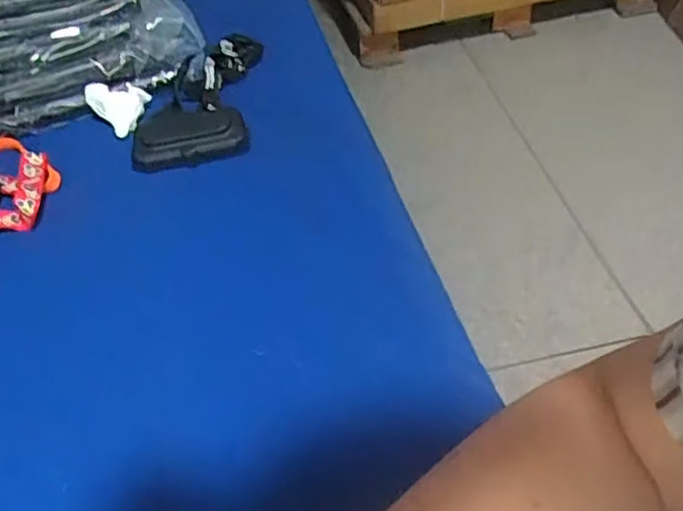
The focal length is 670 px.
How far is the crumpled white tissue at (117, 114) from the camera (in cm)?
68.7
